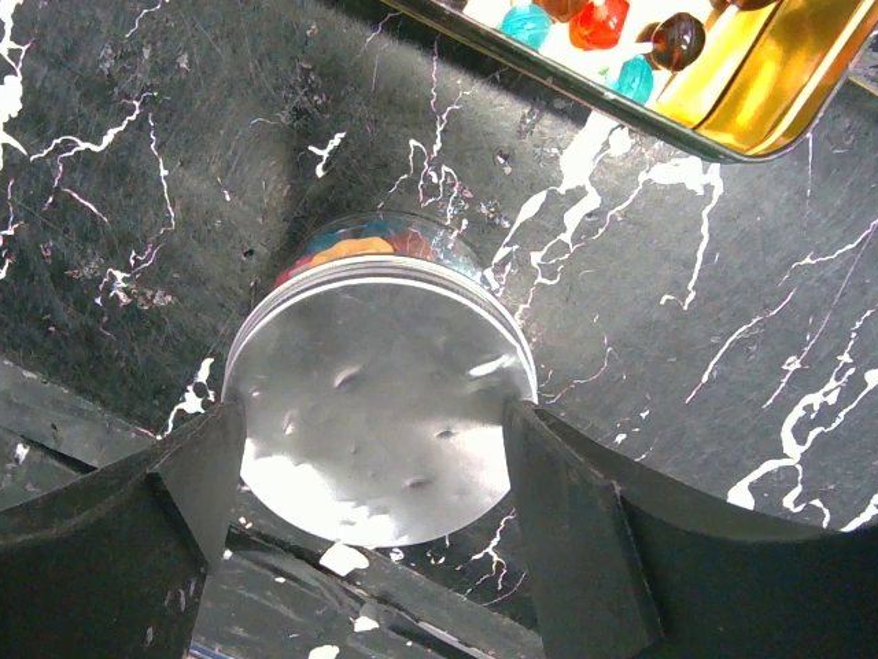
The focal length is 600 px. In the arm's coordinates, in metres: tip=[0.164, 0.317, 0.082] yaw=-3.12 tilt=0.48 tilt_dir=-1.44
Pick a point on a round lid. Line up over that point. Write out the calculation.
Round lid: at (382, 363)
Spot straight below the gripper: (373, 407)
Offset right in the picture ≈ 0.001 m
Offset up in the picture ≈ 0.013 m
Picture right, in the arm's axes = (cos(yaw), sin(yaw)) = (cos(-3.12), sin(-3.12)) = (-1.000, -0.022)
Picture up, in the arm's axes = (-sin(yaw), cos(yaw)) = (0.022, -1.000)
Move = offset right × picture right + offset up × picture up = 0.001 × (-1.000, -0.022) + 0.013 × (0.022, -1.000) = (-0.001, -0.013) m
Target = tip + move = (0.164, 0.317) + (-0.001, -0.013) = (0.163, 0.304) m
Length of the move = √((-0.001)² + (-0.013)²) = 0.013 m
Lined up before the move (within 0.02 m)? 0.013 < 0.02, so yes
